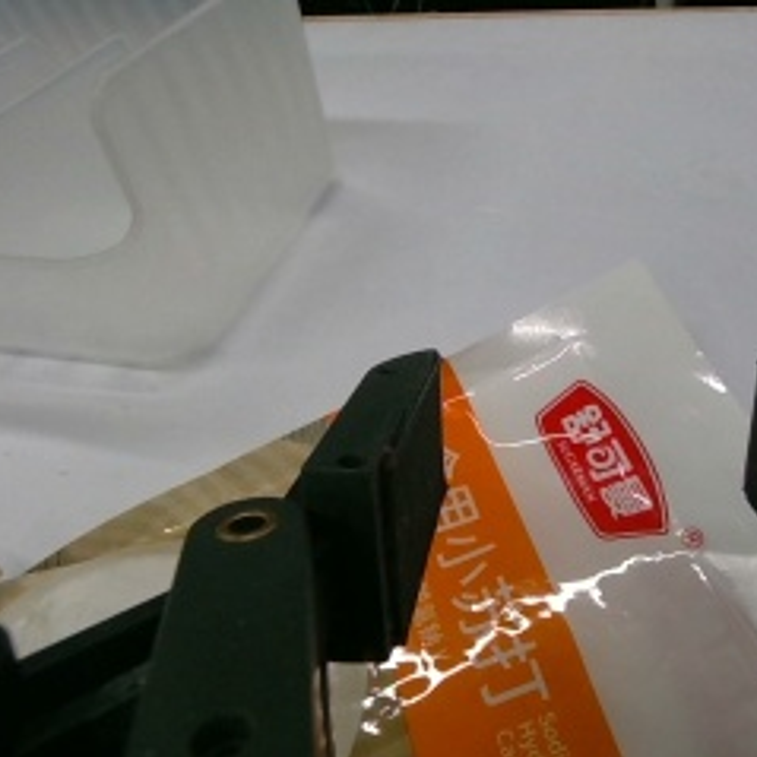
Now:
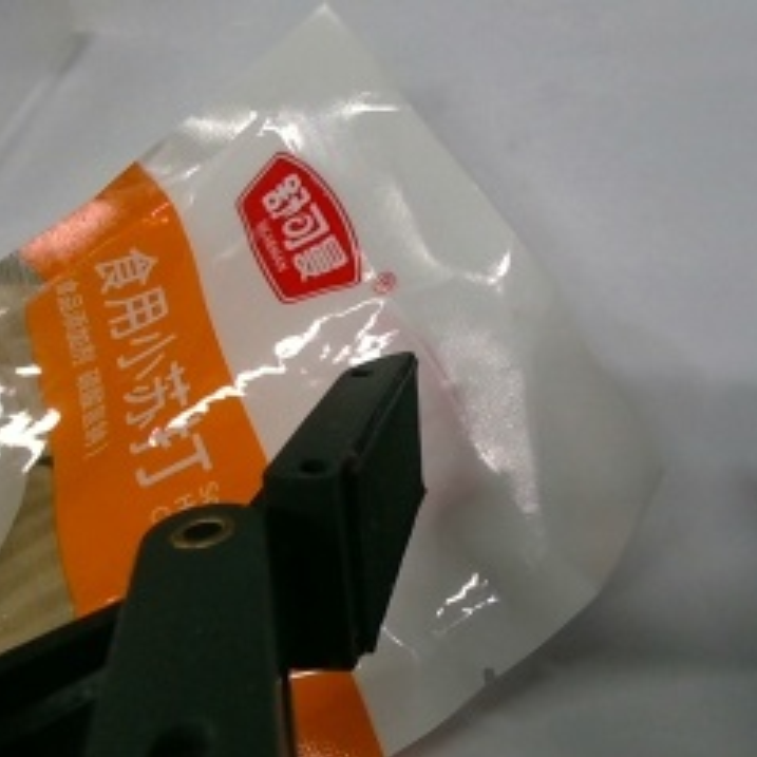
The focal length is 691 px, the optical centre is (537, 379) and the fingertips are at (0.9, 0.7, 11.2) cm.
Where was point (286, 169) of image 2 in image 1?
[587, 398]
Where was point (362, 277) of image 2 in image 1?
[671, 527]
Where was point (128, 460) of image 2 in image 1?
[470, 674]
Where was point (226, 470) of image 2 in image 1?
[562, 701]
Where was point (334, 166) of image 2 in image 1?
[634, 406]
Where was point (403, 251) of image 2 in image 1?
[707, 510]
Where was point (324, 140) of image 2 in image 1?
[624, 380]
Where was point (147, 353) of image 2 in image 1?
[467, 557]
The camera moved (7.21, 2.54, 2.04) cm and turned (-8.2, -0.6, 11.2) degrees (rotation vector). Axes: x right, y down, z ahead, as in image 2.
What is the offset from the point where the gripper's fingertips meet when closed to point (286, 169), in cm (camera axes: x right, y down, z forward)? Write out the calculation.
In image 1: (587, 398)
Lens distortion: small
Corrected for the turn = (587, 398) rotated by (8.2, 0.6, -11.2) degrees = (588, 288)
Disparity in x = 588 − 286 = 302 px
Pixels from centre = 588 − 537 = 51 px
Depth = (focal length × move right − pixels from centre × move ahead) ÷ disparity = (691 × 7.21 − 51 × 2.04) ÷ 302 = (4982.11 − 104.04) ÷ 302 = 4878.07 ÷ 302 = 16.2 cm
Right of the camera = (x − centre x) × depth ÷ focal length = (286 − 537) × 16.2 ÷ 691 = -5.9 cm
Down from the camera = (y − centre y) × depth ÷ focal length = (169 − 379) × 16.2 ÷ 691 = -4.9 cm
Offset = (right, down, depth) − fingertips = (-5.9, -4.9, 16.2) − (0.9, 0.7, 11.2) = (-6.8, -5.6, 5.0) cm
Between the fingers? no
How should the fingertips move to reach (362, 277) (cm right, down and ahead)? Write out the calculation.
In image 1: (671, 527)
Lens distortion: small
Corrected for the turn = (671, 527) rotated by (8.2, 0.6, -11.2) degrees = (692, 398)
Disparity in x = 692 − 362 = 330 px
Pixels from centre = 692 − 537 = 155 px
Depth = (focal length × move right − pixels from centre × move ahead) ÷ disparity = (691 × 7.21 − 155 × 2.04) ÷ 330 = (4982.11 − 316.2) ÷ 330 = 4665.91 ÷ 330 = 14.1 cm
Right of the camera = (x − centre x) × depth ÷ focal length = (362 − 537) × 14.1 ÷ 691 = -3.6 cm
Down from the camera = (y − centre y) × depth ÷ focal length = (277 − 379) × 14.1 ÷ 691 = -2.1 cm
Offset = (right, down, depth) − fingertips = (-3.6, -2.1, 14.1) − (0.9, 0.7, 11.2) = (-4.5, -2.8, 2.9) cm
Between the fingers? no
